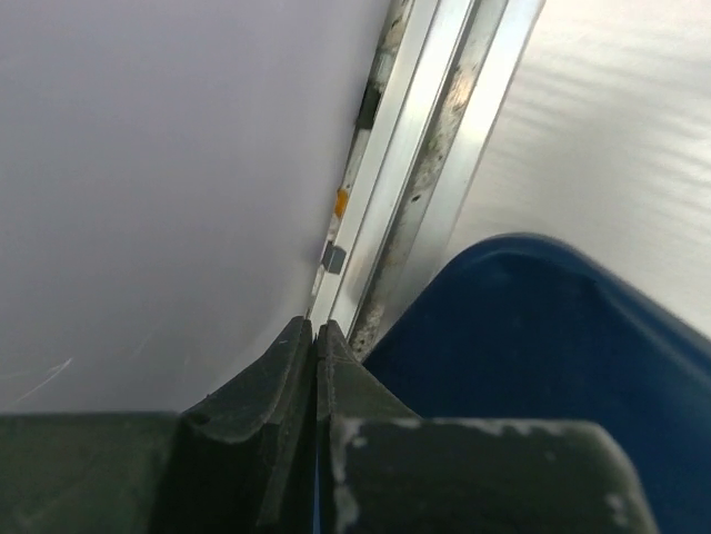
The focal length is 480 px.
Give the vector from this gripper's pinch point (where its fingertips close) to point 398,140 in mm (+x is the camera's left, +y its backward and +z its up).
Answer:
(-26, -8, 60)

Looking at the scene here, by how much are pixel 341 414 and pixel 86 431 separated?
0.162 ft

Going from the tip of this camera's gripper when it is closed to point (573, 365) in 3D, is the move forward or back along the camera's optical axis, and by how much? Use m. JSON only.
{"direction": "back", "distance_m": 0.021}

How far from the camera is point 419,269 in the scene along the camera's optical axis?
14.8 cm

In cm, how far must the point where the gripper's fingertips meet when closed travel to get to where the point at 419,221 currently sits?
4.6

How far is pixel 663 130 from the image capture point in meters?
0.113

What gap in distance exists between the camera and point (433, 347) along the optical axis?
0.143 metres

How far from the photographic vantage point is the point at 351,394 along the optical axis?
87mm

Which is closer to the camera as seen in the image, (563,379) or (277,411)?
(277,411)

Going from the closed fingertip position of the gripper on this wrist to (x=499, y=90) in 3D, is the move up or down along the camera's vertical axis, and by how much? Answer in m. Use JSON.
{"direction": "up", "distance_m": 0.065}

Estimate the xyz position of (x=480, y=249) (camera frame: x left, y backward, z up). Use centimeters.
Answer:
(-3.4, -13.3, 0.5)

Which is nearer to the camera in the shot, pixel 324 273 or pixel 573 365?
pixel 573 365

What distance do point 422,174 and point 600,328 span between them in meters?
0.065

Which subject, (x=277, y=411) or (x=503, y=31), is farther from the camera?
(x=503, y=31)

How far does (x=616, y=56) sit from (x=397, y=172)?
6.7 centimetres

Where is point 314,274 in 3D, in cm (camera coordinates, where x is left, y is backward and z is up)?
(1.7, -20.3, -0.3)

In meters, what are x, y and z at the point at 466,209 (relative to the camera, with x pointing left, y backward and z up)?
(-0.030, -0.135, 0.016)

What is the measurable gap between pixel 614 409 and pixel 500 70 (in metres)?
0.092

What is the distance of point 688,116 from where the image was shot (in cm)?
11.0

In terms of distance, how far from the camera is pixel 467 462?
0.032 metres

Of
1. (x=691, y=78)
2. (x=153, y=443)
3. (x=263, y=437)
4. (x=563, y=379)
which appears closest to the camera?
(x=153, y=443)

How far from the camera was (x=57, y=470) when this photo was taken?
0.030 meters

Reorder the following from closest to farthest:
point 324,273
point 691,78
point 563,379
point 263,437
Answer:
1. point 263,437
2. point 691,78
3. point 563,379
4. point 324,273

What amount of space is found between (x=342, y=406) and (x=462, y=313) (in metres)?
0.066

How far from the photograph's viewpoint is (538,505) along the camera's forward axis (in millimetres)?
30

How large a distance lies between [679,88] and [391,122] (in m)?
0.079

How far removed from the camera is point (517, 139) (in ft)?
0.415
